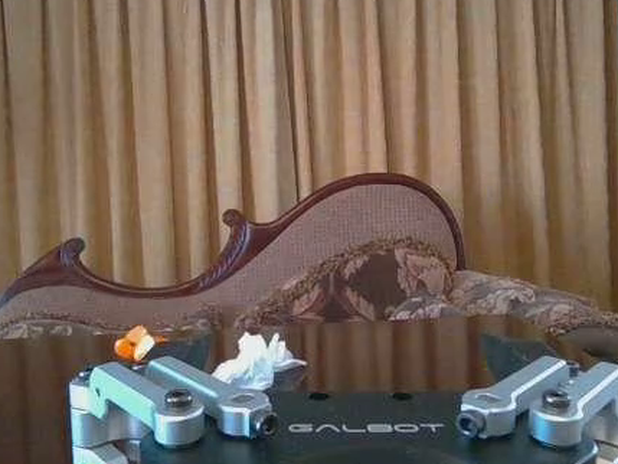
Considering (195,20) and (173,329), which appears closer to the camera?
(173,329)

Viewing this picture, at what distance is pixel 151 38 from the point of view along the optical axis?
8.142 ft

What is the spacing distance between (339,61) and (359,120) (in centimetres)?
28.8

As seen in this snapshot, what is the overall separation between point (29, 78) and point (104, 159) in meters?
0.476

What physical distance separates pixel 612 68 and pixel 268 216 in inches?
68.24

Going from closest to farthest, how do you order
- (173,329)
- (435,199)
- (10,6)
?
1. (173,329)
2. (435,199)
3. (10,6)

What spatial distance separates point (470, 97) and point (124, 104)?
1.567m

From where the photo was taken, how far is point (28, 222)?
8.228ft

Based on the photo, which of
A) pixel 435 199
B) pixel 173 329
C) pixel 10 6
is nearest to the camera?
pixel 173 329

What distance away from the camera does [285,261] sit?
6.451 feet

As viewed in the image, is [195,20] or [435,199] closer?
[435,199]

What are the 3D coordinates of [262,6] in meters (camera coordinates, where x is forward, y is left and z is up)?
(2.461, 0.202, 0.999)

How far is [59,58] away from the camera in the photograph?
8.106 feet

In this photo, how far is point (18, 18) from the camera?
8.056ft

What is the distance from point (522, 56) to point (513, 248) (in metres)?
0.887

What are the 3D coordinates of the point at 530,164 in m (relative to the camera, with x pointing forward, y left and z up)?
(2.557, -1.018, 0.309)

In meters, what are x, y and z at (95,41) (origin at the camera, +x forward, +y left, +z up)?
(2.480, 0.943, 0.848)

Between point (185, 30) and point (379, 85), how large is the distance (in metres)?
0.903

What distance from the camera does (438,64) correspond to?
2557 millimetres

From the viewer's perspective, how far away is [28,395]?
571mm

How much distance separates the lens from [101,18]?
2.469 meters

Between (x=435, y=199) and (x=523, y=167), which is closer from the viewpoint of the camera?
(x=435, y=199)

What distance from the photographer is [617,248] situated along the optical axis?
8.520 ft
